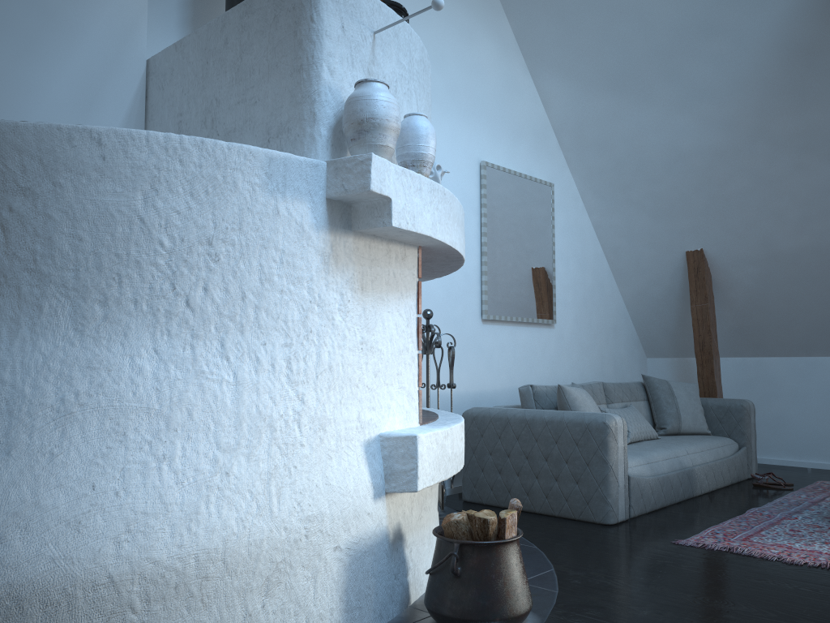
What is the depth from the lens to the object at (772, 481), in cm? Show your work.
Edges: (751, 478), (792, 484)
Real size across the view ~ 30.5 cm
Size in pixels = sqrt((792 - 751)**2 + (484 - 478)**2) = 41 px
Focal length ~ 720 px
Depth = focal length * real size / size in pixels = 720 * 30.5 / 41 = 535.6 cm
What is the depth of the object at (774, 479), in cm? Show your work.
Edges: (752, 479), (792, 483)
Real size across the view ~ 30.0 cm
Size in pixels = sqrt((792 - 752)**2 + (483 - 479)**2) = 40 px
Depth = focal length * real size / size in pixels = 720 * 30.0 / 40 = 540.0 cm
